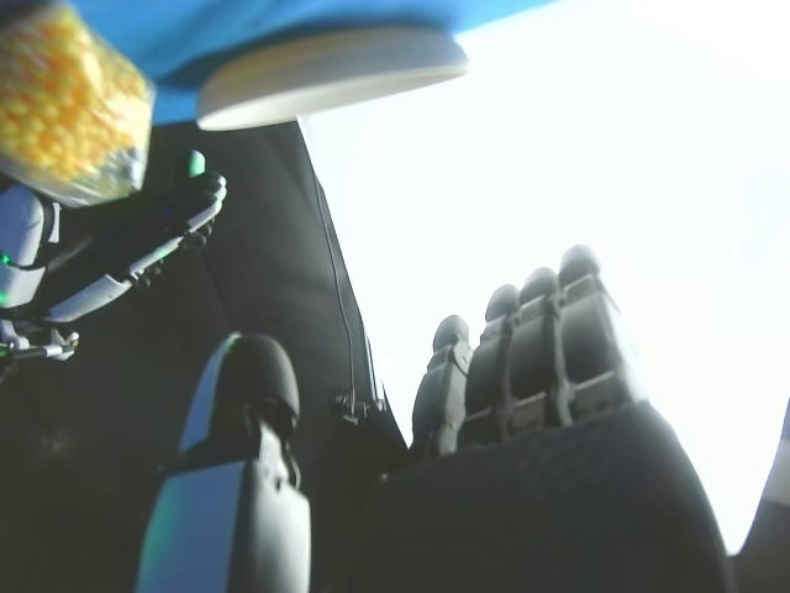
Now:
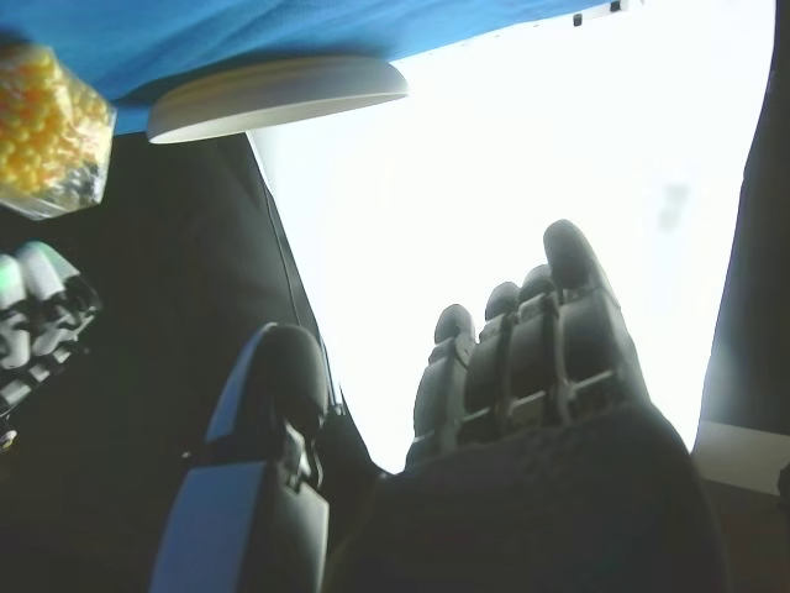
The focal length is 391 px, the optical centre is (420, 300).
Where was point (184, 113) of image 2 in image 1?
[232, 94]
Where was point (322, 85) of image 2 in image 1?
[378, 60]
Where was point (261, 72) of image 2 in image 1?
[311, 47]
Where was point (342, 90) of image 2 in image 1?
[399, 65]
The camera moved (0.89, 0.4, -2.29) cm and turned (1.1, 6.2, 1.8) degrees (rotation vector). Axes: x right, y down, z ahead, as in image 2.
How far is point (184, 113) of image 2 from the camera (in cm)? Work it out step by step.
Same point in image 1: (232, 94)
Lens distortion: too large to triangulate
Estimated depth ~ 22.6 cm
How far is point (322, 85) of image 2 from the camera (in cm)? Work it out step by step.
Same point in image 1: (378, 60)
Lens distortion: small
With the camera's turn undone = (378, 60) rotated by (-1.1, -6.2, -1.8) degrees = (328, 68)
Shift in y = 68 - 85 = -17 px
Pixels from centre = 68 - 300 = -232 px
Depth = (focal length * move down - pixels from centre * move ahead) / shift = (391 * 0.4 - (-232) * (-2.29)) / (-17) = (156.4 - 531.28) / (-17) = -374.88 / (-17) = 22.1 cm
